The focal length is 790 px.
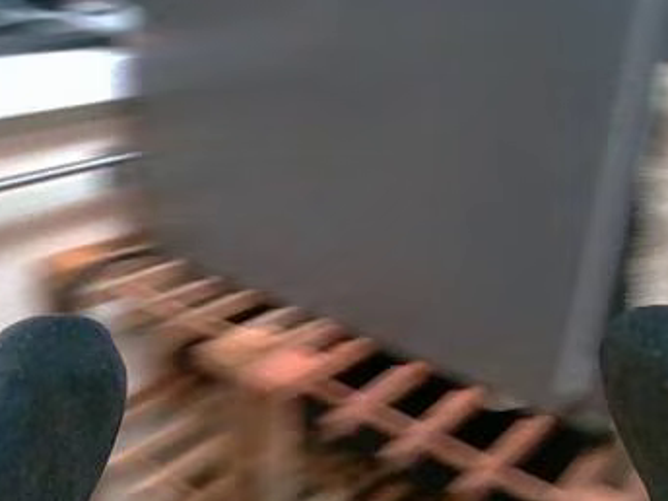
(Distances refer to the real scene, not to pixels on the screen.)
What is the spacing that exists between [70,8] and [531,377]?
2.071 feet

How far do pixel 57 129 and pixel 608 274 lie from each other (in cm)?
44.9

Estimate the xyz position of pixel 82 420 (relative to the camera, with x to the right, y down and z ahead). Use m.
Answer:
(-0.028, 0.019, 0.087)

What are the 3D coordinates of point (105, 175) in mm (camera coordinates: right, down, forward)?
(-203, -66, 698)

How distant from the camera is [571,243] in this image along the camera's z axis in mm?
448

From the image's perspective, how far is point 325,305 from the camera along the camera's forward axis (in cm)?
58.3

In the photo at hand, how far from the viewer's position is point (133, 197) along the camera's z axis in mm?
694

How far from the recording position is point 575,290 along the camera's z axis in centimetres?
45.3

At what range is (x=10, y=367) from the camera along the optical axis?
0.255 feet

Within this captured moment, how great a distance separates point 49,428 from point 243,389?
1.511ft

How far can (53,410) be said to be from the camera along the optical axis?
7.9 cm

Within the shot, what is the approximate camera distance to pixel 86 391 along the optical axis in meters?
0.09

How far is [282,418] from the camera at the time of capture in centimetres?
51.9

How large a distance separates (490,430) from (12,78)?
43.6 cm

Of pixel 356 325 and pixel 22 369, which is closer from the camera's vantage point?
pixel 22 369

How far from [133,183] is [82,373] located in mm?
623

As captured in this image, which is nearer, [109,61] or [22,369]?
[22,369]

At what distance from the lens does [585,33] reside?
16.20 inches

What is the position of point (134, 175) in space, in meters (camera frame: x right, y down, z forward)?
(-0.173, -0.064, 0.683)

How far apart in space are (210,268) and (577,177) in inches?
12.83
